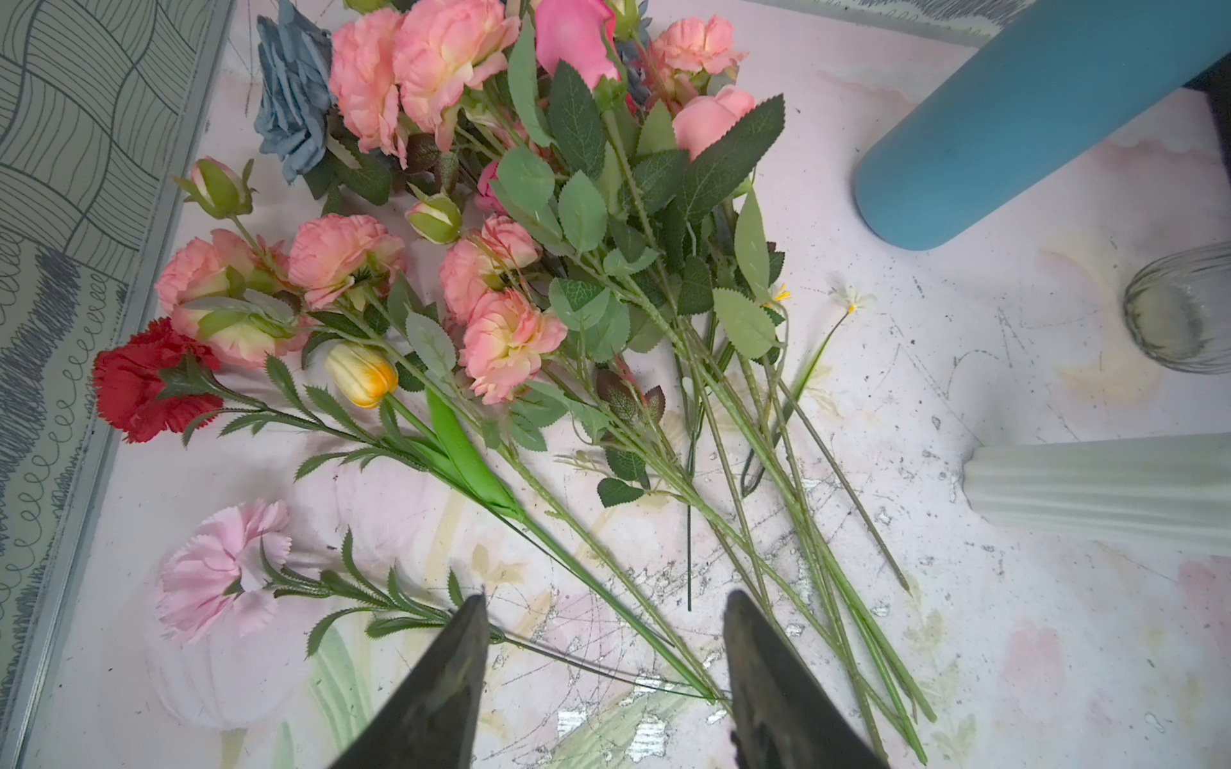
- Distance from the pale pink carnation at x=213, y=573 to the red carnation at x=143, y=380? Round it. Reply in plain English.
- The actual distance between the red carnation at x=143, y=380 and the pale pink carnation at x=213, y=573 is close to 11 cm.
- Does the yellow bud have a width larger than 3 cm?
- Yes
